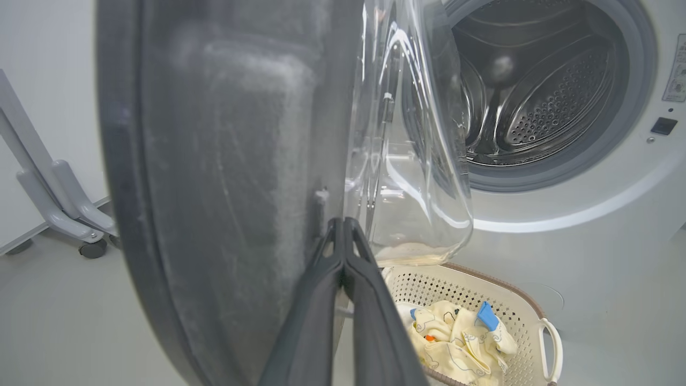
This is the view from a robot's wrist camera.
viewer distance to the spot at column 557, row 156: 0.420 meters
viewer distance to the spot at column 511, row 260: 0.515 meters
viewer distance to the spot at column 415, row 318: 0.505 meters
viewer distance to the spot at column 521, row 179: 0.450 meters
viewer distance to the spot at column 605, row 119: 0.359 meters
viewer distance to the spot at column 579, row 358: 0.519 meters
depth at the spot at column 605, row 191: 0.397 meters
